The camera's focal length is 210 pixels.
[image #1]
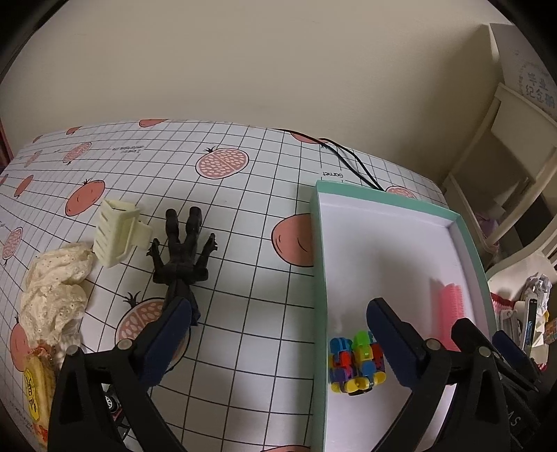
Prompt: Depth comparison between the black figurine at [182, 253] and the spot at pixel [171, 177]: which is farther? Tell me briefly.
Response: Farther: the spot at pixel [171, 177]

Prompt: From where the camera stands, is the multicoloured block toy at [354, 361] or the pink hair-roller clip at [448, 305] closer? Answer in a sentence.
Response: It looks like the multicoloured block toy is nearer.

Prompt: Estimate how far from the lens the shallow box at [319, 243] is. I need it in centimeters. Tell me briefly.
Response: 17.4 cm or so.

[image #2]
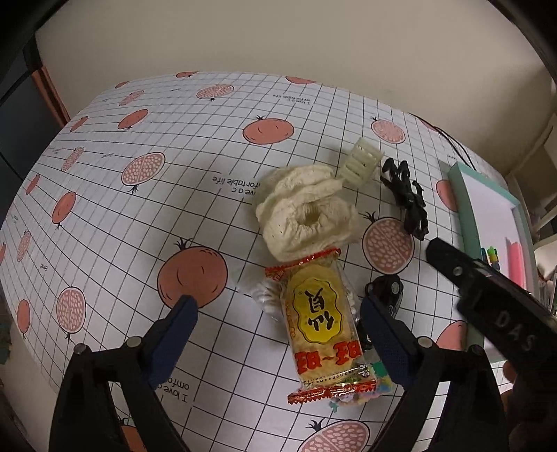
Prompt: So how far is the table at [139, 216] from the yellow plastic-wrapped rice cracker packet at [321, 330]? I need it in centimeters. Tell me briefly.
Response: 22.3 cm

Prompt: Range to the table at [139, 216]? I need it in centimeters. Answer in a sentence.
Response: I'd estimate 21.0 cm.

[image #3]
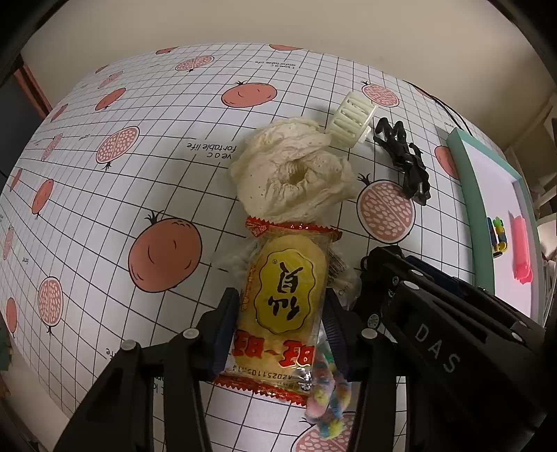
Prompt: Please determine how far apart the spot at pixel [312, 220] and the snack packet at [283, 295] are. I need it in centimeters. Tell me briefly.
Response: About 5.6 cm apart.

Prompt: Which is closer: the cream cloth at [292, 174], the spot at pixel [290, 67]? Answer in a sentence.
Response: That's the cream cloth at [292, 174].

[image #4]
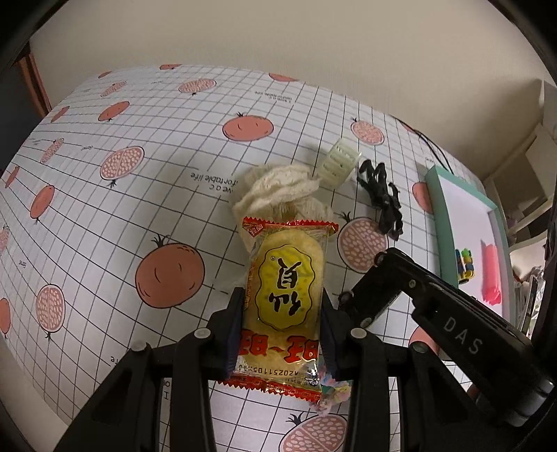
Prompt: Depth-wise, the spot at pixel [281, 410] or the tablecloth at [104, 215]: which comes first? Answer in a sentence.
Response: The nearer one is the spot at pixel [281, 410].

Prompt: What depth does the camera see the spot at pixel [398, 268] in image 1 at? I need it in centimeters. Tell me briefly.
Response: Around 19.4 cm.

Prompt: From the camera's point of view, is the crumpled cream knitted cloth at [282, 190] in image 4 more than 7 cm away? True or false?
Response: True.

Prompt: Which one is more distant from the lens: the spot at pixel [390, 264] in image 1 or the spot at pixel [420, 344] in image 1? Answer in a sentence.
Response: The spot at pixel [390, 264] in image 1 is deeper.

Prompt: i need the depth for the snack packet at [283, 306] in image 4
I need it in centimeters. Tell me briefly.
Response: Roughly 9.7 cm.

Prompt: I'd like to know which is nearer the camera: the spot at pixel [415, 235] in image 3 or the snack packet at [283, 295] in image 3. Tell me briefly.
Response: the snack packet at [283, 295] in image 3

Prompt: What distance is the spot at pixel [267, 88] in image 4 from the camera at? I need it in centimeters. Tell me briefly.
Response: Roughly 32.1 cm.

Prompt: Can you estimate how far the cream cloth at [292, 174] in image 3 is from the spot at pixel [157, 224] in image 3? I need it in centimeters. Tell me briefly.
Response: Around 12.0 cm.

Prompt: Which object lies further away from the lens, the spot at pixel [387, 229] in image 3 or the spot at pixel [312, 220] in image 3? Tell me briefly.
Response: The spot at pixel [387, 229] in image 3, I'd say.

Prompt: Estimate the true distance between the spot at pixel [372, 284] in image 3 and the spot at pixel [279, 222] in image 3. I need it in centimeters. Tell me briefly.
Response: Just about 7.6 cm.

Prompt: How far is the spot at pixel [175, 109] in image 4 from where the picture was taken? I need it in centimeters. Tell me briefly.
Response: About 27.0 cm from the camera.

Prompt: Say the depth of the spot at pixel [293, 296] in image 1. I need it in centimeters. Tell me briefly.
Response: 17.0 cm or so.

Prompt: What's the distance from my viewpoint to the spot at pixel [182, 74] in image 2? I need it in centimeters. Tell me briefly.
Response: Maybe 38.0 cm.

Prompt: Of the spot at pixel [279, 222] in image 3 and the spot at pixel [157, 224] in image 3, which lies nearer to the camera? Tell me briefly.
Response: Looks like the spot at pixel [279, 222] in image 3.

